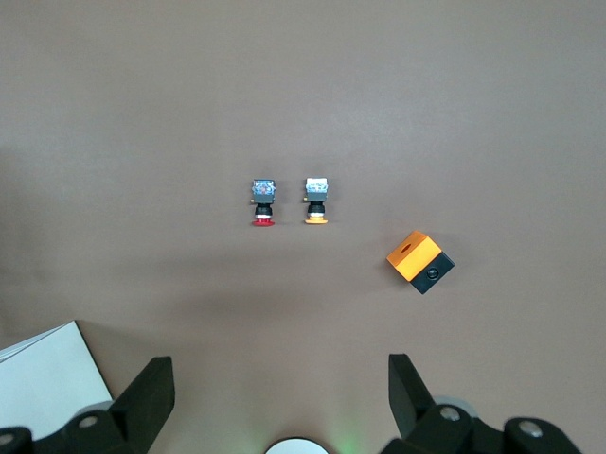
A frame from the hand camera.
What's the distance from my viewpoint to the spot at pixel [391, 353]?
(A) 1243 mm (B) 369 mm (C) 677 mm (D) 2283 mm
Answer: C
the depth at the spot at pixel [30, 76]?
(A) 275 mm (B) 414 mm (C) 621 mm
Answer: C
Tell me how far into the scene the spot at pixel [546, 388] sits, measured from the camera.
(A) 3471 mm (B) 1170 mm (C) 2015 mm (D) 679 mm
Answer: D
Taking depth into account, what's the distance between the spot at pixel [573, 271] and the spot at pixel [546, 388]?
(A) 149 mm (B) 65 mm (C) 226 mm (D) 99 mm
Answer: C
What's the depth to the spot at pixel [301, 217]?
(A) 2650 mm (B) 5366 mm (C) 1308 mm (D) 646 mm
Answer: D
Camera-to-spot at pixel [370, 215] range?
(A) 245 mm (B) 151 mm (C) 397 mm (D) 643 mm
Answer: D
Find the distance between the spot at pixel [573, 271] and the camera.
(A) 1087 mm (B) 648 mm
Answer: B
